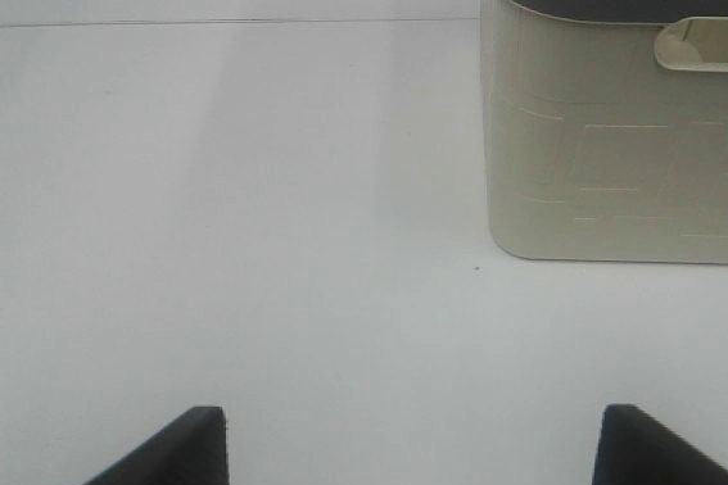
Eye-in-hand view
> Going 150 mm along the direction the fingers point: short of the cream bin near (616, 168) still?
yes
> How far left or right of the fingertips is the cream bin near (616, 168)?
right by 0.13 m
